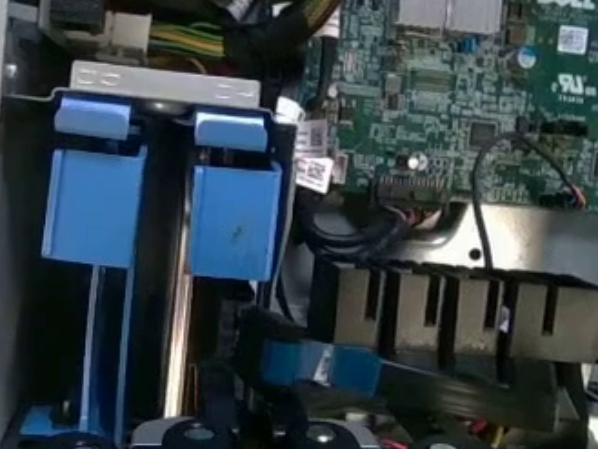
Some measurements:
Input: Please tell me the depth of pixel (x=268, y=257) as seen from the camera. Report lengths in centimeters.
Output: about 17.4 cm
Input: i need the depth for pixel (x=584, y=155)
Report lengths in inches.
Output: about 13.3 in
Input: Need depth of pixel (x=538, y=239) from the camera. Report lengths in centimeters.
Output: about 35.1 cm
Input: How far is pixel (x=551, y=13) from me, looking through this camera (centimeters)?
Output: about 32.5 cm
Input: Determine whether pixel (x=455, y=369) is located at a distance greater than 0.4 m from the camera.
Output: no
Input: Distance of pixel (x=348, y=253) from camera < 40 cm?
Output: yes
